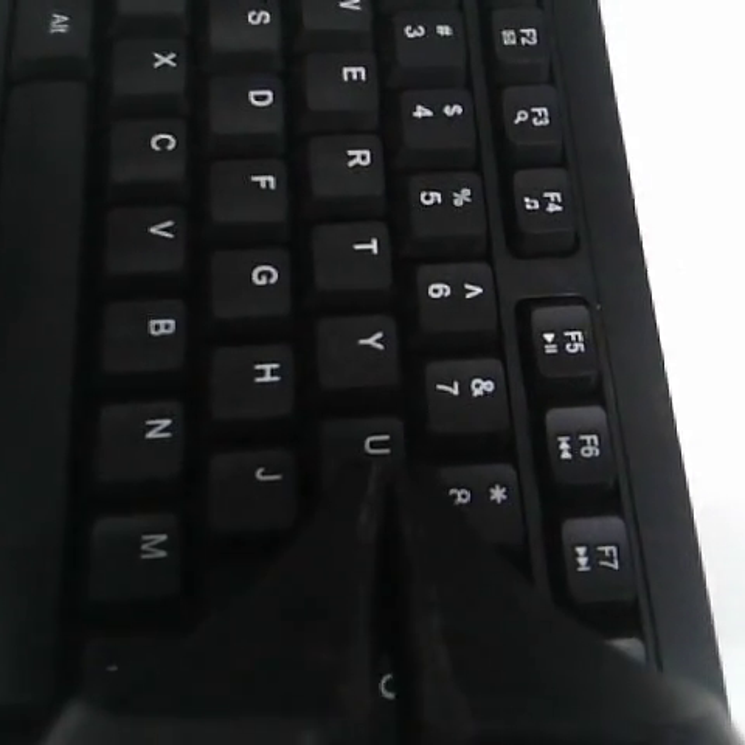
What's the camera depth reading for the keyboard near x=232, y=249 (cm)? Round it.
The keyboard has a depth from the camera of 14 centimetres.
In this wrist-cam shot, is the keyboard on the left or the right side of the fingers?
The keyboard lies to the gripper's left.
How far is the keyboard from the tool's pointing line, up or down, in the wrist camera image (cm)? Round it.
Viewed through the wrist-mounted camera, the keyboard is displaced vertically from the gripper's boresight by 4 centimetres up.
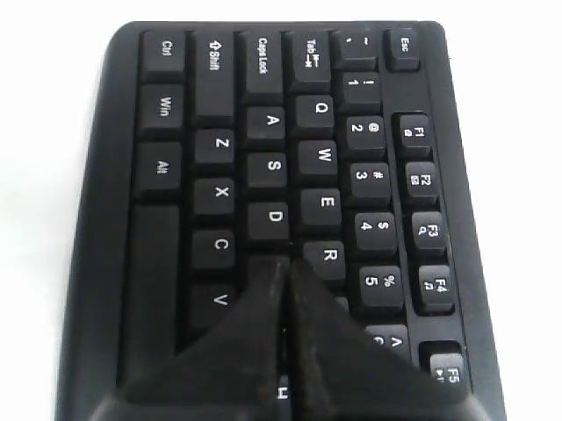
What's the camera depth reading for the keyboard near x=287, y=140 (cm)? Round it.
The keyboard has a depth from the camera of 16 centimetres.
How far is the keyboard from the tool's pointing line, up or down, in the wrist camera image (cm)? Round it.
Viewed through the wrist-mounted camera, the keyboard is displaced vertically from the gripper's boresight by 3 centimetres up.
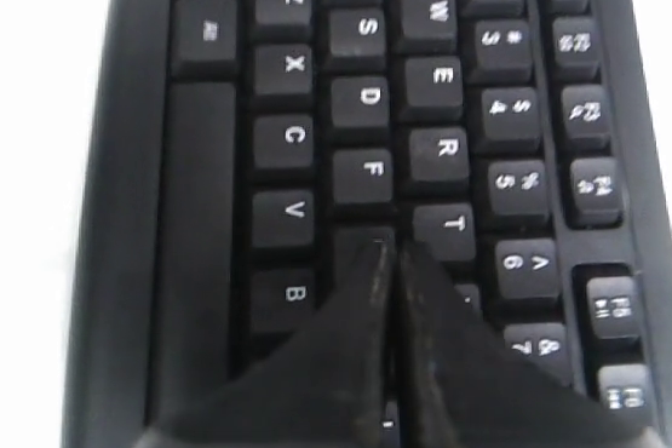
What's the camera depth reading for the keyboard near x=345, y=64 (cm)? Round it.
The keyboard has a depth from the camera of 15 centimetres.
How far is the keyboard from the tool's pointing line, up or down, in the wrist camera image (cm)? Round it.
Viewed through the wrist-mounted camera, the keyboard is displaced vertically from the gripper's boresight by 4 centimetres up.
